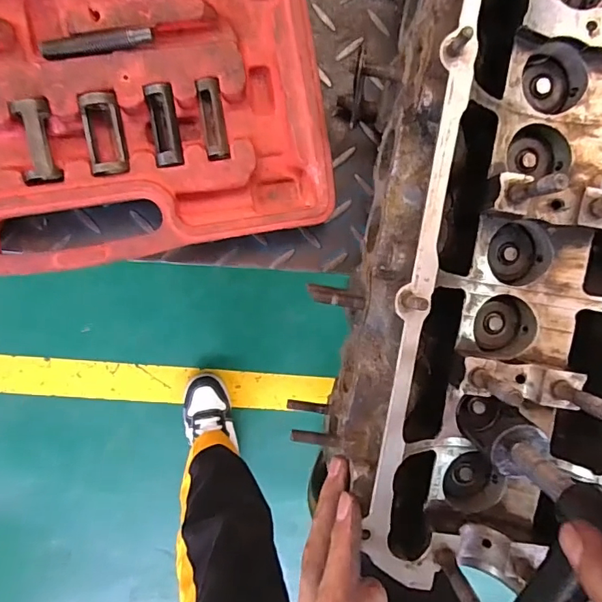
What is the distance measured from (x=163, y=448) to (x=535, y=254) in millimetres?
1016

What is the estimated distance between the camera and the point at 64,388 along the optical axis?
1.024 meters

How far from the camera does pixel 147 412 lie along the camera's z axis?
42.09 inches

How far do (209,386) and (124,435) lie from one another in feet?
0.800

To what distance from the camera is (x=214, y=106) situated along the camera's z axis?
0.313m

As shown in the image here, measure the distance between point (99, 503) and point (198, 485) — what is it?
401mm

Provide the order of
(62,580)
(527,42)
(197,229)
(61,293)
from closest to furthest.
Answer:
(527,42), (197,229), (61,293), (62,580)

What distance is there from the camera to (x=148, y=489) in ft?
3.707

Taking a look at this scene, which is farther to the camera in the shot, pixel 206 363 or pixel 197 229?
pixel 206 363

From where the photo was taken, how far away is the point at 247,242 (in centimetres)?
35.1

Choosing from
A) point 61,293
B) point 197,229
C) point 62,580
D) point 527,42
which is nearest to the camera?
point 527,42

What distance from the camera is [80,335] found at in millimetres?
1038

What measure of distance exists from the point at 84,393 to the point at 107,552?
0.410 metres

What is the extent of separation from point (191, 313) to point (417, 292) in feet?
2.884

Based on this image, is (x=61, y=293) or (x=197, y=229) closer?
(x=197, y=229)

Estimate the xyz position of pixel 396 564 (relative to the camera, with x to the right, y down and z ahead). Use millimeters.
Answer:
(48, 132, 240)

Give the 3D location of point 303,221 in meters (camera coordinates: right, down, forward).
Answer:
(0.002, -0.054, 0.324)

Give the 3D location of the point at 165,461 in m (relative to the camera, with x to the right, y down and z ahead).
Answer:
(-0.316, 0.375, 1.115)

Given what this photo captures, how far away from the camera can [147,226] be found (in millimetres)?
346

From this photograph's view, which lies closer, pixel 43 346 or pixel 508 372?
pixel 508 372

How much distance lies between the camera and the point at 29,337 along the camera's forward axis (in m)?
1.036

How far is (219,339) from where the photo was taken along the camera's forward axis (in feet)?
3.530

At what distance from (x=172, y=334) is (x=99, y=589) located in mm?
643
